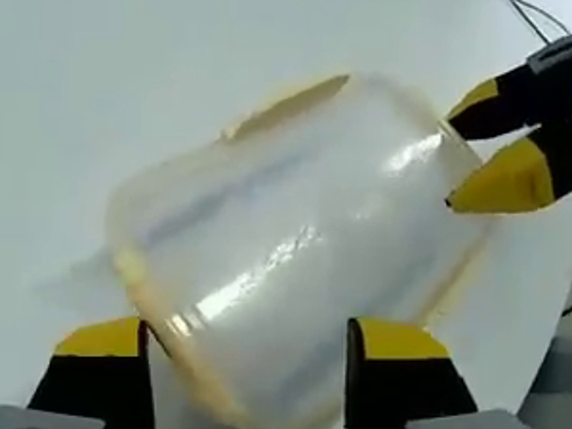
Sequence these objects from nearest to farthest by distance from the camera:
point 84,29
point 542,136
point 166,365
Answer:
point 542,136 → point 166,365 → point 84,29

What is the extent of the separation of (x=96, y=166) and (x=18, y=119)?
2.26 inches

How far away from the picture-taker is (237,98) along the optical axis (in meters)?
0.25

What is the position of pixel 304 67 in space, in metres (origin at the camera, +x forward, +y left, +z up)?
(0.290, -0.015, 0.110)

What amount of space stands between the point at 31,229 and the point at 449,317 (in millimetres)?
246

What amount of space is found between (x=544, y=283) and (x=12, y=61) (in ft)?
1.43

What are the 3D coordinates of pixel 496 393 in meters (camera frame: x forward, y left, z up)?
(0.232, -0.144, -0.130)

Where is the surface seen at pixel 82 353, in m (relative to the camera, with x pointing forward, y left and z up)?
(0.079, 0.044, -0.033)

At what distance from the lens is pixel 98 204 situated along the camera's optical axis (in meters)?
0.19

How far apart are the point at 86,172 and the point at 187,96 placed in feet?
0.27

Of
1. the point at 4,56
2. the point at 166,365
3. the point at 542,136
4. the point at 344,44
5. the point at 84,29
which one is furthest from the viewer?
the point at 344,44

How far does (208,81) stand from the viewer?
0.25m

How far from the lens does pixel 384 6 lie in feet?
1.26

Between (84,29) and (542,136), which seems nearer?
(542,136)

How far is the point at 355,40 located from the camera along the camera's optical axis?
33.2 centimetres

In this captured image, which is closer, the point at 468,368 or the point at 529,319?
the point at 468,368

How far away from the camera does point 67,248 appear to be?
6.88 inches

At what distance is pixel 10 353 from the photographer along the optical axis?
0.14 m

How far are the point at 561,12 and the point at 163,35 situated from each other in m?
1.04

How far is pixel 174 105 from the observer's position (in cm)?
23.2

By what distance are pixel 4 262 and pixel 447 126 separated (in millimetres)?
236

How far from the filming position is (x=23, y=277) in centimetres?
16.0

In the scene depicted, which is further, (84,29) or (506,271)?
(506,271)
